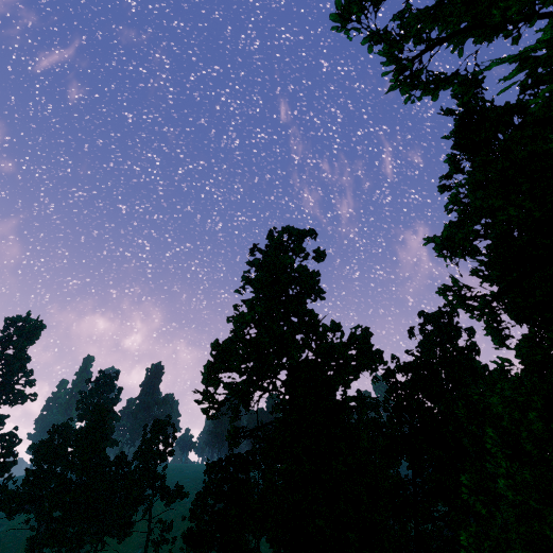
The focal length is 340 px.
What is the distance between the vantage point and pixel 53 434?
6406 cm

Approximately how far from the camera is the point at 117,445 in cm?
6978

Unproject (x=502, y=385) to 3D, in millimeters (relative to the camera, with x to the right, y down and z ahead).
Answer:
(6149, 3003, 9267)

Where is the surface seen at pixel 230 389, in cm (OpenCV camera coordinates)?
(-501, 1244, 3682)

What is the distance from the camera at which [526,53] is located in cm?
495

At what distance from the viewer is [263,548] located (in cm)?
7566

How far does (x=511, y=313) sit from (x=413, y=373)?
19454 millimetres

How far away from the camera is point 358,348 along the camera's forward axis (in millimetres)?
35288

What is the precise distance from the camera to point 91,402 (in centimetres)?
7356

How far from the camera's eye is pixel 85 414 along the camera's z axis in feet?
227

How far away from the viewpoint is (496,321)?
1199cm

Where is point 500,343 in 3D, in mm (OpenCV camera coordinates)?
(6878, 2087, 10502)

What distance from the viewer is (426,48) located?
32.1 feet
